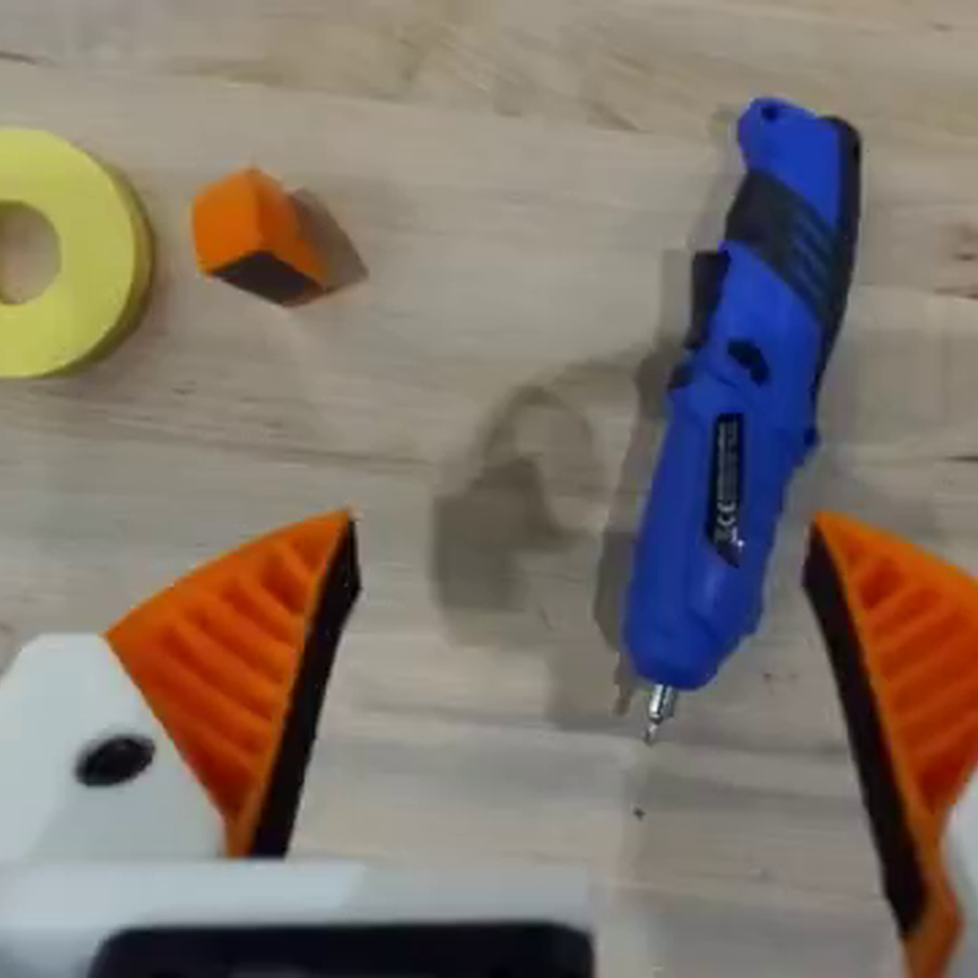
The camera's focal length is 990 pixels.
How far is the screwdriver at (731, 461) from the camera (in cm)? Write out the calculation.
Real size: about 20.0 cm
Edges: (682, 692), (806, 113)
Size in pixels = sqrt((806 - 682)^2 + (692 - 113)^2) = 592 px
Distance from the camera = focal length * real size / size in pixels = 990 * 20.0 / 592 = 33.4 cm
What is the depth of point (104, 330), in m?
0.35
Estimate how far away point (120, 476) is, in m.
0.37
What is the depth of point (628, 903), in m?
0.39
